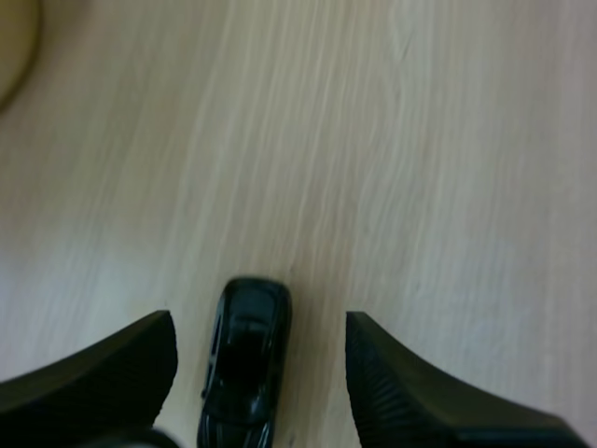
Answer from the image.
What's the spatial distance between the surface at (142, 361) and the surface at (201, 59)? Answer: 13.6 centimetres
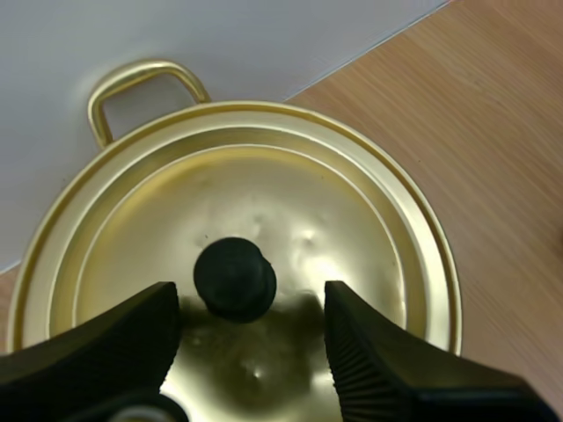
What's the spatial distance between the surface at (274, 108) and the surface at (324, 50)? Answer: 10.5 centimetres
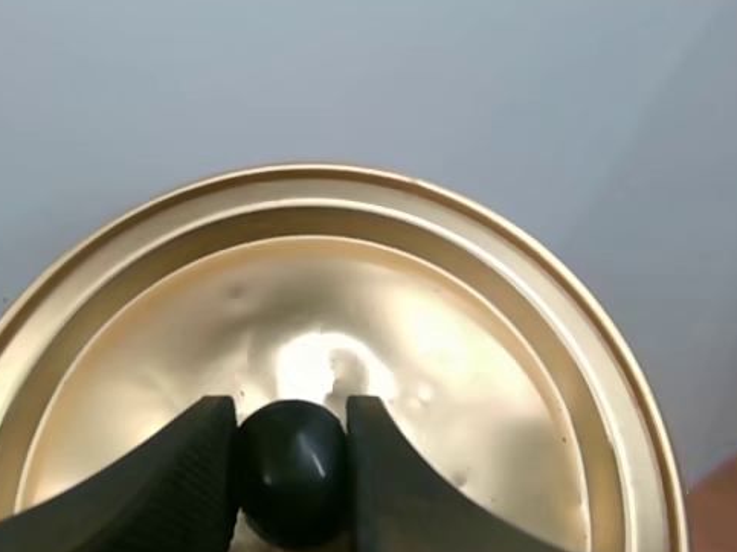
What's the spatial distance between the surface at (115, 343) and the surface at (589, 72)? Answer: 30.9 centimetres
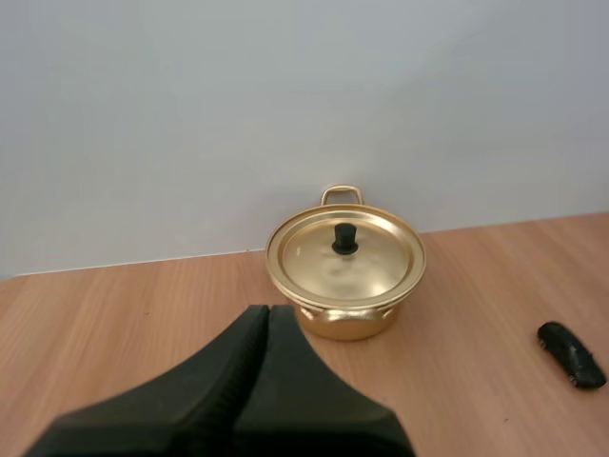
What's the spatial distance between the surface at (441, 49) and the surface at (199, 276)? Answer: 38.7 centimetres
